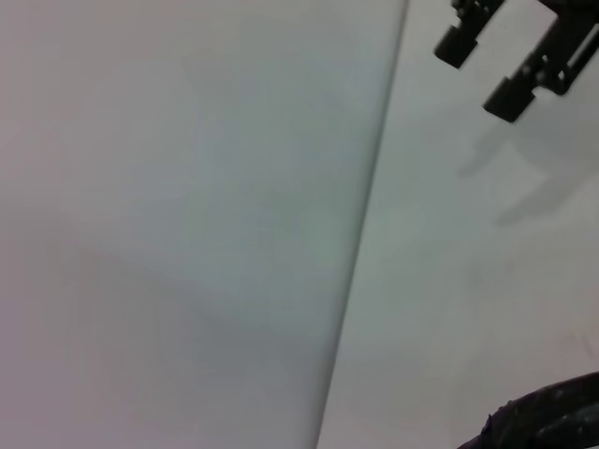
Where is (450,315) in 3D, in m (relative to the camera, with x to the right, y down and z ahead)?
(0.121, 0.068, 0.439)

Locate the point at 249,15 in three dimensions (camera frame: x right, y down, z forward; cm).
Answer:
(-3.2, -15.6, 42.1)

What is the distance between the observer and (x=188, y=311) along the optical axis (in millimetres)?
370

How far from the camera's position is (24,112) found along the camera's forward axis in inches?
11.47

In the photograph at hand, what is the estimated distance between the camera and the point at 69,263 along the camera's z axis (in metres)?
0.308

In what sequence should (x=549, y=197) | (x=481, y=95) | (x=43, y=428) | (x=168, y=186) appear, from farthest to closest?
(x=481, y=95) → (x=549, y=197) → (x=168, y=186) → (x=43, y=428)

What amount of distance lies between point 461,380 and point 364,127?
25.3 cm

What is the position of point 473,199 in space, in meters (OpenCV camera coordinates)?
(0.150, -0.023, 0.477)

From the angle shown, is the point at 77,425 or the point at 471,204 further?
the point at 471,204

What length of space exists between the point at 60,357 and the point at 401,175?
1.155ft

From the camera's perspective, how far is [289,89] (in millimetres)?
457

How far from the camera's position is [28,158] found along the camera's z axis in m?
0.292

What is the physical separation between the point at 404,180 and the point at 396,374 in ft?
0.614

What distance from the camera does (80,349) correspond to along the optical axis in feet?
1.024

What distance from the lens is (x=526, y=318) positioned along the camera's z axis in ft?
1.308

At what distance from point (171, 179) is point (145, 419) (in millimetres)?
147

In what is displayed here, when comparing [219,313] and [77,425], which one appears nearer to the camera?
[77,425]

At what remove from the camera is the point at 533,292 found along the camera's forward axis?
40.4 cm

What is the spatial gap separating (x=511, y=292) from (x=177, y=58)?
28.4 cm

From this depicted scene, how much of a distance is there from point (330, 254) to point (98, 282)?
223 millimetres

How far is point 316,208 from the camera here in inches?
18.89

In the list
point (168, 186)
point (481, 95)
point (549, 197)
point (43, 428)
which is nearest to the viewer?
point (43, 428)

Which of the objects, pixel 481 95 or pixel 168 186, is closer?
pixel 168 186
